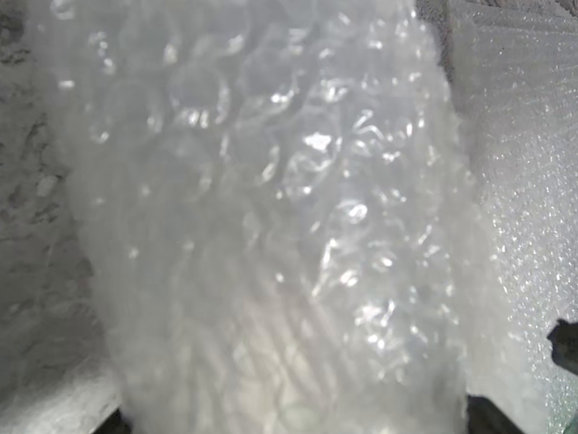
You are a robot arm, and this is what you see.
- the point at (x=530, y=218) camera depth: 28.6 cm.
- range delta the point at (x=527, y=301) minus the point at (x=93, y=349): 16.7 cm.
- nearer the camera, the point at (x=494, y=349) or the point at (x=575, y=122): The point at (x=494, y=349).
